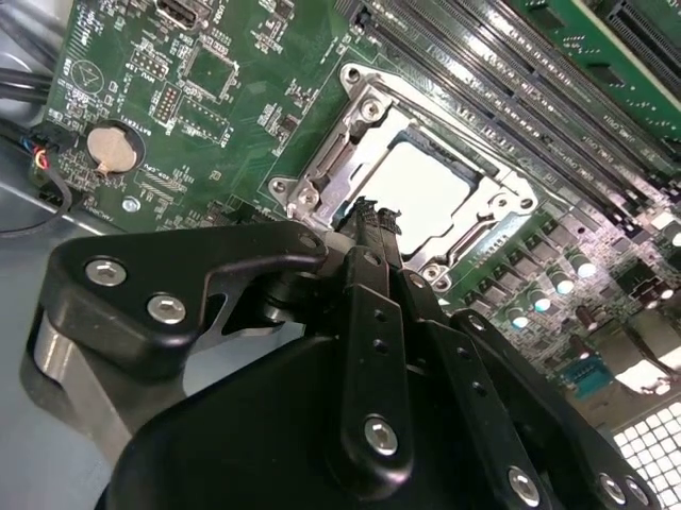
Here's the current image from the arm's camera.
Depth to the cpu cover at 327,160, please.
[1] 252 millimetres
[2] 172 millimetres
[3] 369 millimetres
[4] 540 millimetres
[2]

Estimate the true distance between the cpu cover at 327,160 and point 298,367.
[1] 188 millimetres
[2] 111 millimetres
[2]

whether point 76,278 is farther from the viewer than the coin battery at 113,150
[1] No
[2] Yes
[1]

Determine whether point 608,335 or point 445,66 is closer to the camera.
[1] point 608,335
[2] point 445,66
[2]

What's the range from the camera to point 668,401?
[1] 752 millimetres
[2] 392 millimetres
[3] 1444 millimetres
[4] 204 millimetres
[4]

What's the length of the vector from point 668,401 to the coin battery at 113,150?
[1] 70 millimetres
[2] 280 millimetres
[3] 140 millimetres
[2]

